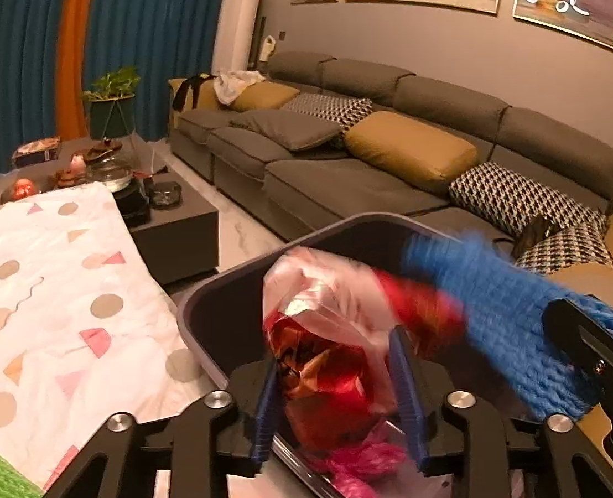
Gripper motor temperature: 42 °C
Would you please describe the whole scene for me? This is a living room with a long grey sofa along the wall, several cushions on it, and a dark coffee table near blue curtains. In the foreground, gripper jaws are near a shiny red package over a dark container. A white patterned cloth lies to the left, and a blue textured item is on the right.
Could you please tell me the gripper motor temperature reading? The gripper motor temperature is 42 °C.
Find the difference in distance from the camera, point x=450, y=77 versus the dark coffee table located at x=168, y=218. about 2.4 feet
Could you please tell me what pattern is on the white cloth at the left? Colourful dots and triangles
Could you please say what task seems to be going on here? A robot or hand-held gripper seems to be moving items into or out of a dark container.
